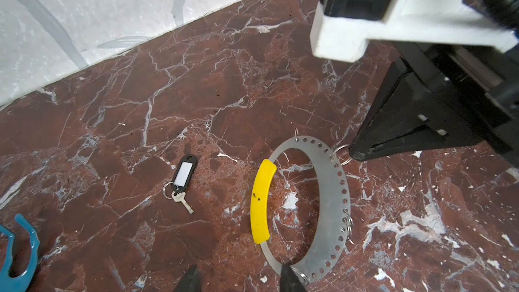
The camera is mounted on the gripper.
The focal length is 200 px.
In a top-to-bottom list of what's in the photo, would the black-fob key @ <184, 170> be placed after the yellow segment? No
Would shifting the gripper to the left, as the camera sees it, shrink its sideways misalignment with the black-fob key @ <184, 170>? Yes
